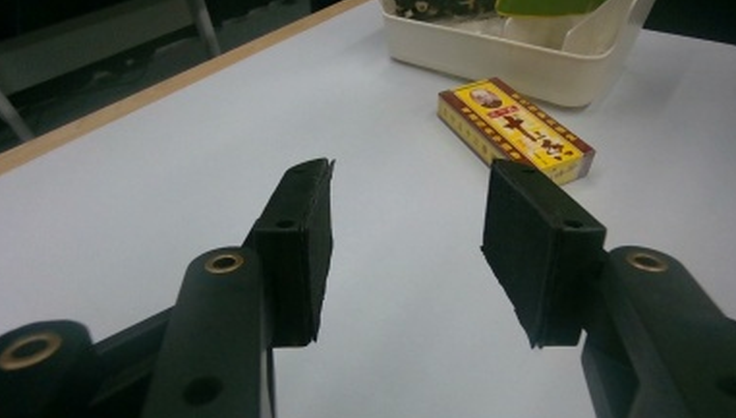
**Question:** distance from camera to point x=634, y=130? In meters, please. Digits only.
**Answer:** 0.34

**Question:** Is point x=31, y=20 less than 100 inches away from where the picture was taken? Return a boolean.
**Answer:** true

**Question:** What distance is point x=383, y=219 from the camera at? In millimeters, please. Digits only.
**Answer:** 282

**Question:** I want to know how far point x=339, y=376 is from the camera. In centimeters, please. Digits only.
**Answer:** 21

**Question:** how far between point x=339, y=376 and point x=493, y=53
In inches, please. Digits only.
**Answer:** 12

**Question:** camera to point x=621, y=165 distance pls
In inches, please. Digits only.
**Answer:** 12

